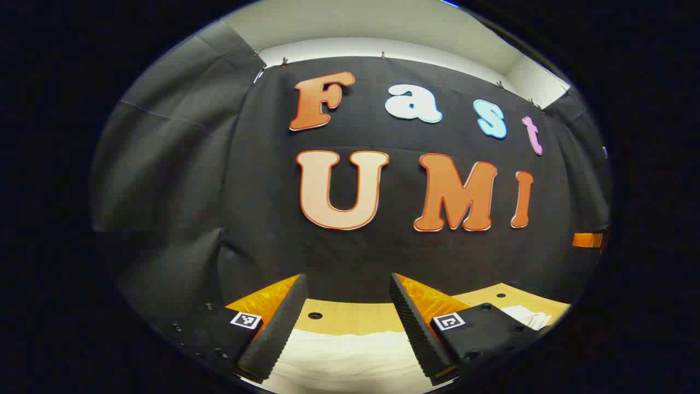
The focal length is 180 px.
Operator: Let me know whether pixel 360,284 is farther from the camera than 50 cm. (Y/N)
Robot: Y
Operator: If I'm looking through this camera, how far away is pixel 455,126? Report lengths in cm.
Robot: 58.6 cm
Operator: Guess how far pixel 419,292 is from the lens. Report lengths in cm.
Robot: 10.3 cm
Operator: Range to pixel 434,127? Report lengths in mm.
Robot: 594 mm
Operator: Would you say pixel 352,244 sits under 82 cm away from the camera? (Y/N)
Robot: Y
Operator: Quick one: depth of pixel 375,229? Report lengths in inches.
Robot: 24.5 in
